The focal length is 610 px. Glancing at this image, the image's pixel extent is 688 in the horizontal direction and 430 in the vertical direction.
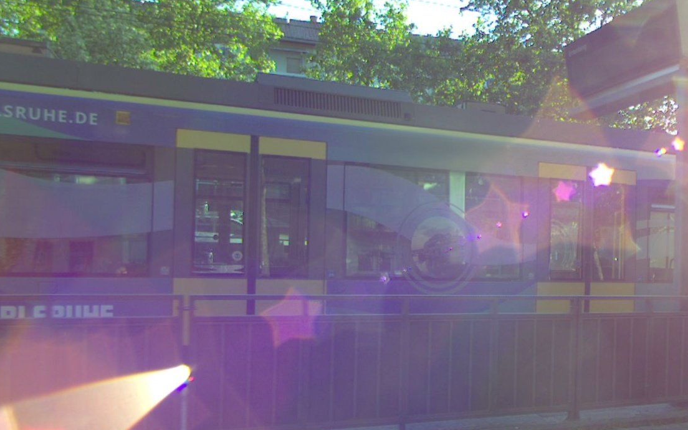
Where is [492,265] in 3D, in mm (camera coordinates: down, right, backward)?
(583, 1811, -7280)

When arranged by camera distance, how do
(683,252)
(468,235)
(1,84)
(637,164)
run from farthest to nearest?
(637,164)
(468,235)
(1,84)
(683,252)

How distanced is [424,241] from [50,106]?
12.9ft

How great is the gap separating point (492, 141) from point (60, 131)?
15.1 ft

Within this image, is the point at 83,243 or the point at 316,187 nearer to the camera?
the point at 83,243

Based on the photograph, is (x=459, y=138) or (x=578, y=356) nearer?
(x=578, y=356)

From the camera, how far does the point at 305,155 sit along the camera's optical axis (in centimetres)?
687

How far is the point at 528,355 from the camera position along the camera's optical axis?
14.6 ft

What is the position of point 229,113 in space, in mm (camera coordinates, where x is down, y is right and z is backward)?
(-997, -1152, -6653)

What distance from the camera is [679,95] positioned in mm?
5003

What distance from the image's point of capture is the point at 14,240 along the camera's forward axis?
6.29 m

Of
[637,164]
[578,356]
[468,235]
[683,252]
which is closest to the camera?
[578,356]

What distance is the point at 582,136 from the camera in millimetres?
7923

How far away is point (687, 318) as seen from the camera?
487 cm

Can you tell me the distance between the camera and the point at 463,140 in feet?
23.8

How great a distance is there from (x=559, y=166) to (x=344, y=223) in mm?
2848

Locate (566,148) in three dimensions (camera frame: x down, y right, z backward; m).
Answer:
(-0.83, 2.85, -7.64)

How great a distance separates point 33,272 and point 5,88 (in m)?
1.63

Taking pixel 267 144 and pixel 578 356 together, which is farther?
pixel 267 144

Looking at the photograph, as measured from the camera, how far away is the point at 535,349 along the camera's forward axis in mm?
4526

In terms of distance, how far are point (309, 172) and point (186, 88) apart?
1481 millimetres

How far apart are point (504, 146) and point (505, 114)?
0.50 meters

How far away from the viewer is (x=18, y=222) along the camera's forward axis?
615cm
